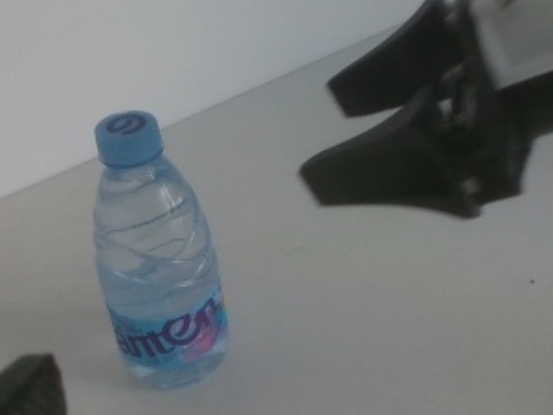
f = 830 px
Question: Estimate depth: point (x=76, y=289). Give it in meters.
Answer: 0.589 m

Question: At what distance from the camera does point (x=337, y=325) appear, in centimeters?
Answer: 52.8 cm

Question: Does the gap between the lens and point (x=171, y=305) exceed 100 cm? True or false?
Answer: false

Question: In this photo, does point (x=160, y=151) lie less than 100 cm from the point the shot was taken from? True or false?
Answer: true

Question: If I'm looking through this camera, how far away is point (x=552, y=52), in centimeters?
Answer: 31.2 cm

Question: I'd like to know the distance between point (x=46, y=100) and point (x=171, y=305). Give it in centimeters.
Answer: 27.7 cm

